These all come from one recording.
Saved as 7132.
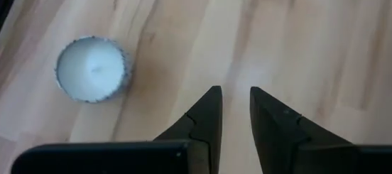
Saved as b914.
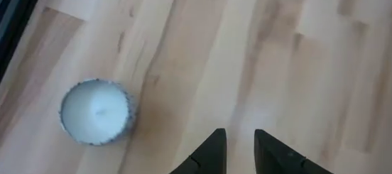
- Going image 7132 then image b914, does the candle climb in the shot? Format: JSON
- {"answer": "no"}
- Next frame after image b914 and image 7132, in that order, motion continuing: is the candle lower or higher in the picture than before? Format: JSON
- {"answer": "higher"}
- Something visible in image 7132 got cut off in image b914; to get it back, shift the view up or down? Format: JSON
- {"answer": "down"}
